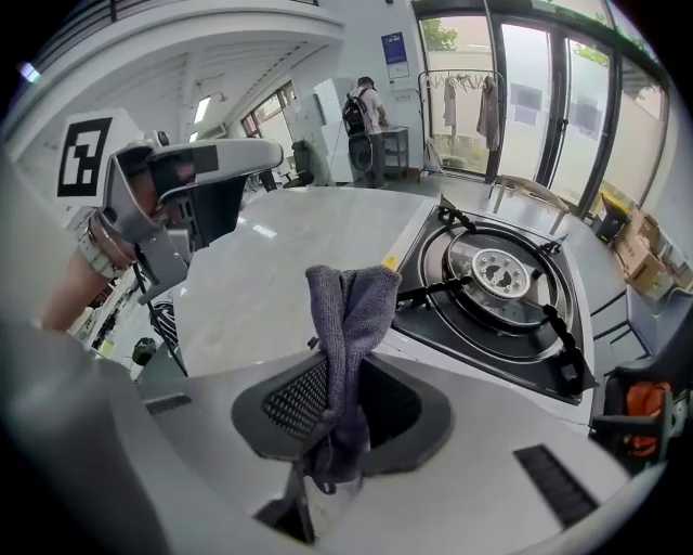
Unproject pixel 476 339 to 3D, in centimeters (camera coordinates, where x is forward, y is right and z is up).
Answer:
(10.8, 10.6, -5.5)

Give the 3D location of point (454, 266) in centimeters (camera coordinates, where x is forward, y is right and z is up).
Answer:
(15.5, 11.3, 0.7)

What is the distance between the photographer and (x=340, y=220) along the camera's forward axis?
0.416 meters

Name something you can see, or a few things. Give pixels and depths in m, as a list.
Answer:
- stove (499, 285): 0.132 m
- cloth (350, 315): 0.094 m

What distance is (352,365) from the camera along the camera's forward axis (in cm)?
8.9

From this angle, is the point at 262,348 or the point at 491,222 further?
the point at 262,348

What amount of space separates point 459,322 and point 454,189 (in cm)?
245.6

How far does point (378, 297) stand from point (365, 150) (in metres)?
2.128

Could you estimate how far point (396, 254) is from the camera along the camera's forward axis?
0.599 ft

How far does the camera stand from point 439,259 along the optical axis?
0.544 ft

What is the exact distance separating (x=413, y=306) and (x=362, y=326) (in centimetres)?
7.1

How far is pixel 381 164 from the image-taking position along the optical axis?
1858 mm

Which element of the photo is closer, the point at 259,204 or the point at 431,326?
the point at 431,326

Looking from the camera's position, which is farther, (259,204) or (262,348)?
(259,204)

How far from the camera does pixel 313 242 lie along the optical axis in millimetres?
375

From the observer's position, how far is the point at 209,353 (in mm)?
233

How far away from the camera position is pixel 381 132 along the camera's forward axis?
66.78 inches

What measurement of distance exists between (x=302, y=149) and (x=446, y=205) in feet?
11.094
